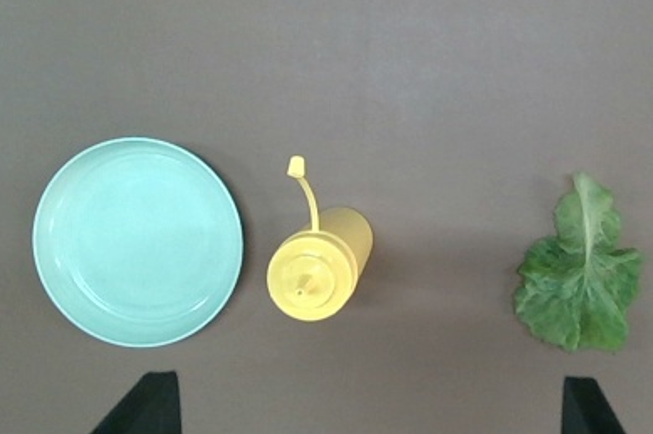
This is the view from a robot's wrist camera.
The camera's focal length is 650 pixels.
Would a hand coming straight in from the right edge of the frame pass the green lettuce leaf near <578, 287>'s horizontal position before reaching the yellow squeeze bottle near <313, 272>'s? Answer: yes
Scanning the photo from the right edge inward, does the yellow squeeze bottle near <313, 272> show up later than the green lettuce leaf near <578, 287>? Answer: yes
